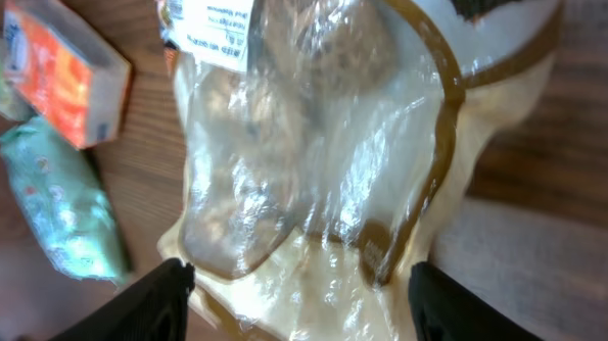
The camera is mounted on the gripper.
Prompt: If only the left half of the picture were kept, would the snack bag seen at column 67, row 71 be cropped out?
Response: no

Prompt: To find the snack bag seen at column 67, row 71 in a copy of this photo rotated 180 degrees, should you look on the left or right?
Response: right

